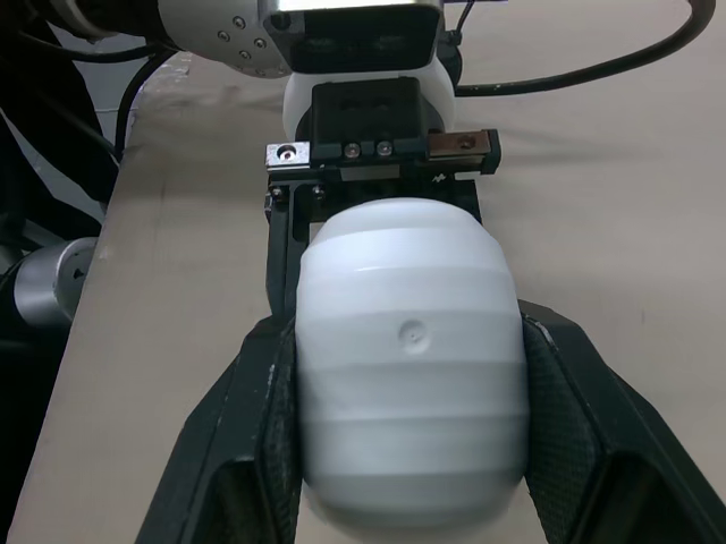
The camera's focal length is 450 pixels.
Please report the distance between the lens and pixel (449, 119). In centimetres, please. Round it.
17
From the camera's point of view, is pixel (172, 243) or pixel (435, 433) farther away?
pixel (172, 243)
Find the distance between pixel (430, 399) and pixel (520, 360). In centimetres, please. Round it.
2
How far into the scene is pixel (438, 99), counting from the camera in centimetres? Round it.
16
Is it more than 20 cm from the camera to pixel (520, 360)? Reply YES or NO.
NO
